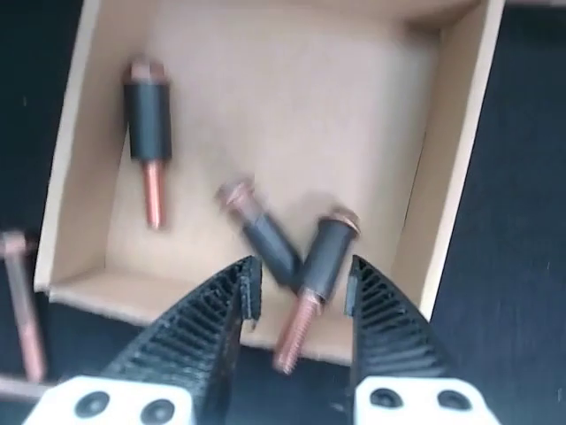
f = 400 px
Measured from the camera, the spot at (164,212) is 196 millimeters away.
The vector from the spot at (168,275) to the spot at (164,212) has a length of 32 millimeters.
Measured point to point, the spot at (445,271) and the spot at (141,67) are 173 millimeters apart.
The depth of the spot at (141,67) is 176 millimeters.
